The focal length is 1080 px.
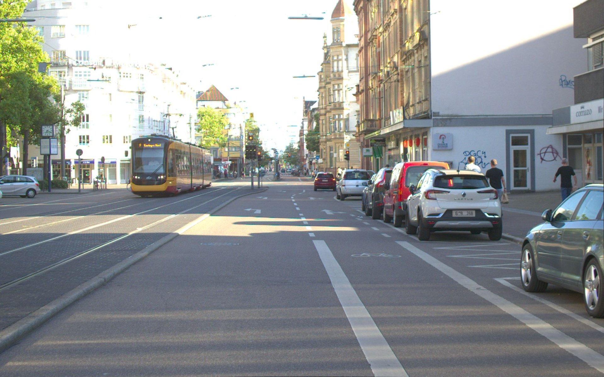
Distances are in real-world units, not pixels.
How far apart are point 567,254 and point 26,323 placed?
604 centimetres

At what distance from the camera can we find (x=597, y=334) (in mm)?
10379

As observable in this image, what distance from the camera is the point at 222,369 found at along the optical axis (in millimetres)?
8239

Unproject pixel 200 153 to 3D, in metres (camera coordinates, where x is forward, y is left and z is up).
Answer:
(73.63, 6.78, 2.14)

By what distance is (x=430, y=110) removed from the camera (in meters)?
57.6

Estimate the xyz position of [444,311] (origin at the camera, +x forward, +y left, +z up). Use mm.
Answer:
(11913, -1595, -1398)

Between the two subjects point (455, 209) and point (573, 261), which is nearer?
point (573, 261)

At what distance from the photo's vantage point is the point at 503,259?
19555mm

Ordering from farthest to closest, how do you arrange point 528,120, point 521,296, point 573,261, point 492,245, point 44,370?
1. point 528,120
2. point 492,245
3. point 521,296
4. point 573,261
5. point 44,370

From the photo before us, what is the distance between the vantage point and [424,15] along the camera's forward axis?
60432 mm

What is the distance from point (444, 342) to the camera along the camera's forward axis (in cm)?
976

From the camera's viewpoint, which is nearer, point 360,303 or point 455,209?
point 360,303

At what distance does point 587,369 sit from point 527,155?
55161 mm

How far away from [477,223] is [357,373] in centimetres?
1501

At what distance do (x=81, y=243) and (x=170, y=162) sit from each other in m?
40.6

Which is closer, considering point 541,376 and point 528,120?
point 541,376

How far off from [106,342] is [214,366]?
1604mm

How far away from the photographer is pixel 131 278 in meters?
15.1

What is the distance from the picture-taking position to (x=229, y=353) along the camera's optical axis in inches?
355

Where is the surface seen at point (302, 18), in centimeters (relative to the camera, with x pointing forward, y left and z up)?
(5013, -10, 771)

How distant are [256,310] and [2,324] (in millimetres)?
2828

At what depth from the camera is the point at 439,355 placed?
911 centimetres

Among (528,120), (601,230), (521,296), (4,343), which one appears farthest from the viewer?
(528,120)
